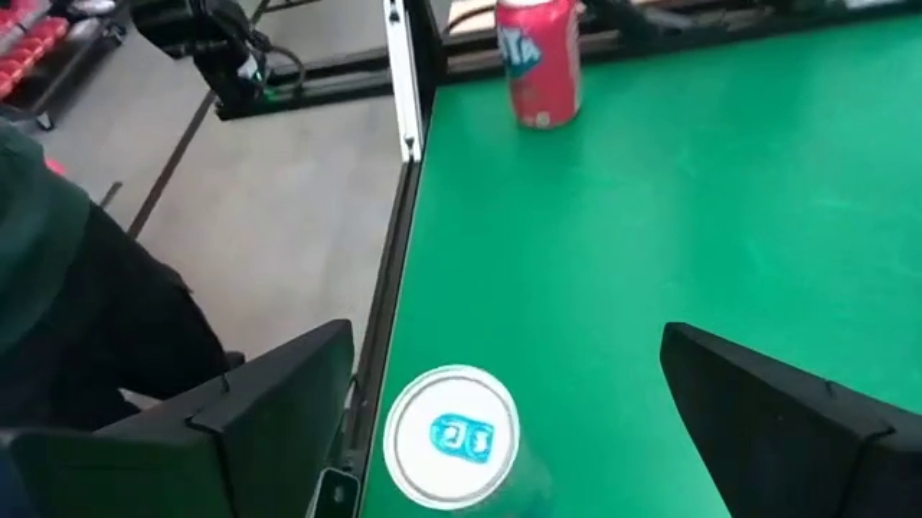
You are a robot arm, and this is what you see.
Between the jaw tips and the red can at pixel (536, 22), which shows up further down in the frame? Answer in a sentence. The jaw tips are further down in the frame.
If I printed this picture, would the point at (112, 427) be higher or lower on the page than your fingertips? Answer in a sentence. The point at (112, 427) is lower in the picture.
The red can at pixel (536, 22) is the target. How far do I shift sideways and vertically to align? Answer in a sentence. You point straight at the red can at pixel (536, 22) after moving 4.2 centimeters right and 10.1 centimeters up.
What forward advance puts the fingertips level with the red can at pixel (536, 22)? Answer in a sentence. The forward distance from the fingertips along the approach axis to the red can at pixel (536, 22) is 29.5 centimeters.
